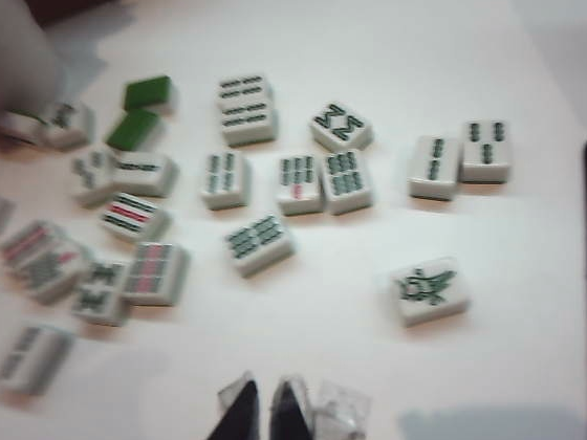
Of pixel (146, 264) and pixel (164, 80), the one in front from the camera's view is pixel (146, 264).
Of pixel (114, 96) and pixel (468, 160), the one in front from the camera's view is pixel (468, 160).
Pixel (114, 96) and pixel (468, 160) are 35.8cm apart.
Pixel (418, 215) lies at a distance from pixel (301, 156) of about 10.2cm.
